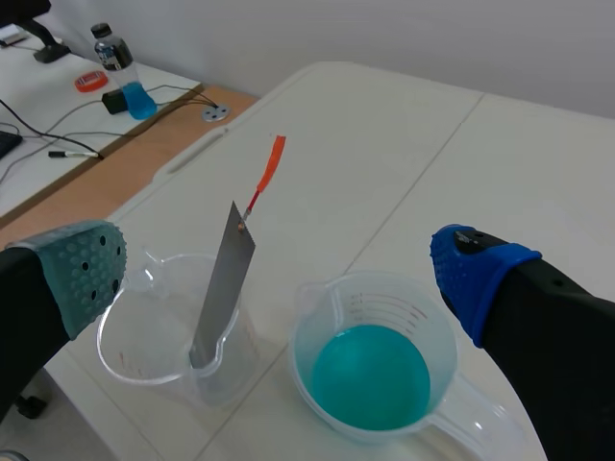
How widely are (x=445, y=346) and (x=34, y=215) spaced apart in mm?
882

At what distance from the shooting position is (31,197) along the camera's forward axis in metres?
0.808

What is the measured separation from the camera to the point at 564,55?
1.682 feet

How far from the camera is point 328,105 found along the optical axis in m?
0.520

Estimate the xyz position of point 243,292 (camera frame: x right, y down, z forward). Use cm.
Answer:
(-6.4, 5.9, 34.5)

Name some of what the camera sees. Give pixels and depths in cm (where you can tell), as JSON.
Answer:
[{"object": "handle", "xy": [274, 163]}, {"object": "bottle", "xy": [120, 58], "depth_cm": 84.8}, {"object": "blue solution", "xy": [370, 376], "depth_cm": 26.8}, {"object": "plate", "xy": [219, 289], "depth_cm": 24.5}, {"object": "red tape roll", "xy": [91, 79], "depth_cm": 112.7}]

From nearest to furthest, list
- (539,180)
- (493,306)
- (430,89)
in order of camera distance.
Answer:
(493,306) < (539,180) < (430,89)

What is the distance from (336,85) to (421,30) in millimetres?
190

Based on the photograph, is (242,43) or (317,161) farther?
(242,43)

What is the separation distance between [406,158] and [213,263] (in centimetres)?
26.6

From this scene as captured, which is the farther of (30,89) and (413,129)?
(30,89)

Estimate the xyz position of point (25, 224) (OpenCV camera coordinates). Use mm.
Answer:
(-599, -8, 773)

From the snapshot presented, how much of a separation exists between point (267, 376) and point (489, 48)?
0.561 metres

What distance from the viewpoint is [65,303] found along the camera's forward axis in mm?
89

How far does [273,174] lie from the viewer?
1.457ft

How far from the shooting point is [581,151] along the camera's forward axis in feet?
1.331

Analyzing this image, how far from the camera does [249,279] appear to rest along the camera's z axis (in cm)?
35.4

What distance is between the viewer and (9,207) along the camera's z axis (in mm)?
793
